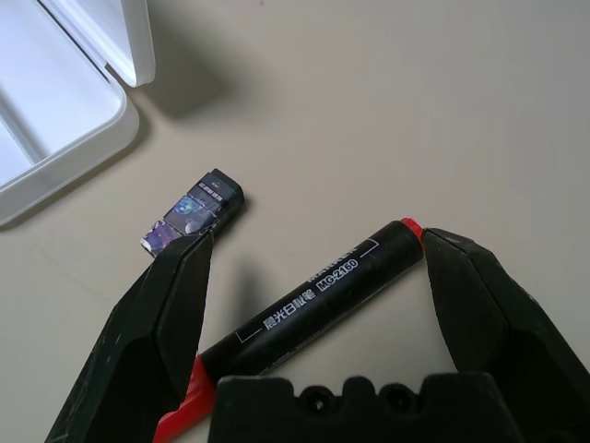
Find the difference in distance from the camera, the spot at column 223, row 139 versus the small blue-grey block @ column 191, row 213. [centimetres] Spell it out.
Three centimetres.
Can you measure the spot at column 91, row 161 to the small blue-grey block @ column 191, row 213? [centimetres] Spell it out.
Six centimetres.
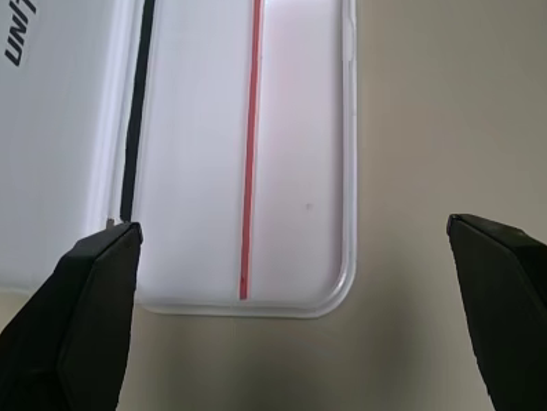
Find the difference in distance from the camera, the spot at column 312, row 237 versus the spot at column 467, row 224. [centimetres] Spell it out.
Eight centimetres.
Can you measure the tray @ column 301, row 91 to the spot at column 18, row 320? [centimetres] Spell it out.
Fifteen centimetres.
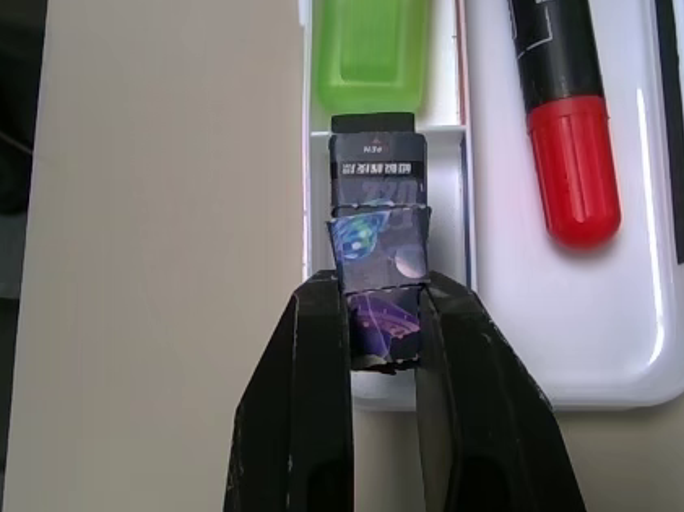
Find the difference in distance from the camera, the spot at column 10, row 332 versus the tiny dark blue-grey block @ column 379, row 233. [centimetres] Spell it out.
Twenty-two centimetres.
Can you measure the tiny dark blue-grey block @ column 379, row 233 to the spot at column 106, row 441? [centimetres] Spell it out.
Nine centimetres.
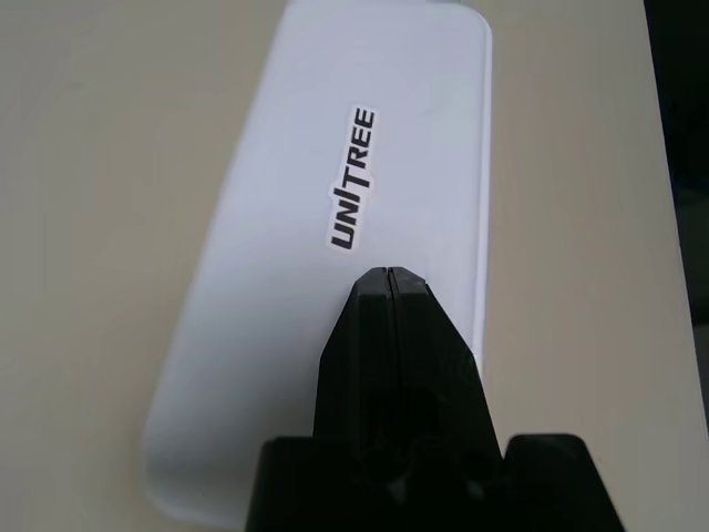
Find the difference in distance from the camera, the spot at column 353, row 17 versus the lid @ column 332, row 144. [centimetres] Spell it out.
Three centimetres.
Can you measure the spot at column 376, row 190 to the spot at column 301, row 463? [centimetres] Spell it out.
Eleven centimetres.
